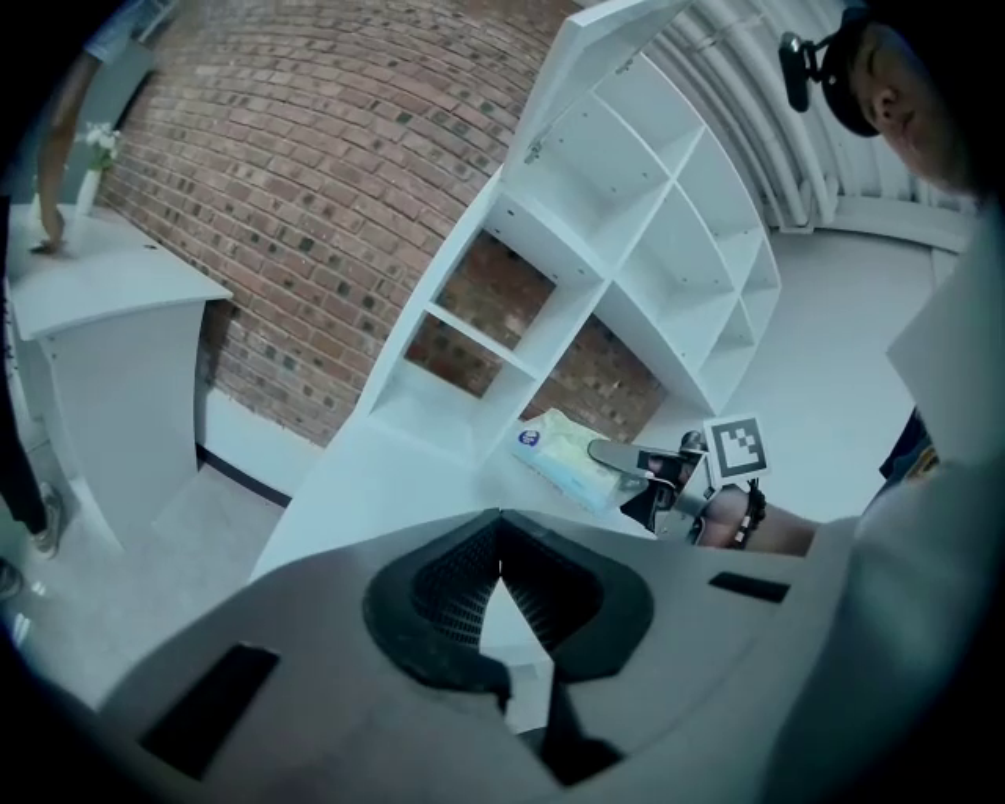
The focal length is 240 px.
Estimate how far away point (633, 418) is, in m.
1.053
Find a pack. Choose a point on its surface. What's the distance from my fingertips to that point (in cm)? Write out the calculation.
Where the fingertips would meet: pixel (517, 505), depth ≈ 11.0 cm
Pack: pixel (562, 459), depth ≈ 26.3 cm
Forward = object depth − fingertip depth = 26.3 − 11.0 = 15.3 cm
Right of the fingertips ≈ 6.3 cm
Down from the fingertips ≈ 2.0 cm
Total distance = √(forward² + right² + down²) = √(15.3² + 6.3² + 2.0²) = 16.7 cm
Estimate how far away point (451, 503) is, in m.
0.393
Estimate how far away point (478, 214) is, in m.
0.341
